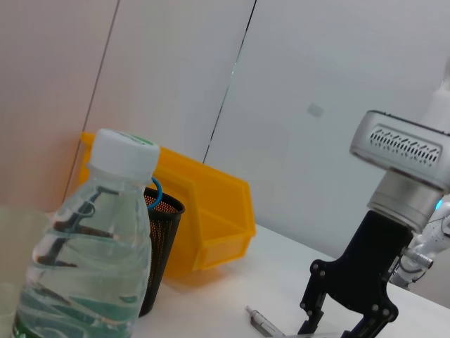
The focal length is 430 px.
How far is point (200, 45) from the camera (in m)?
0.789
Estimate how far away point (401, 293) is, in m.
0.739
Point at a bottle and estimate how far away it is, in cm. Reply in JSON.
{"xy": [92, 246], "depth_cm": 20.1}
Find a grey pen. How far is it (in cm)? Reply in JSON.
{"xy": [261, 323], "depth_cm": 44.8}
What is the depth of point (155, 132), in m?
0.761
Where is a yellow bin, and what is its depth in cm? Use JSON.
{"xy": [211, 219], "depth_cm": 59.2}
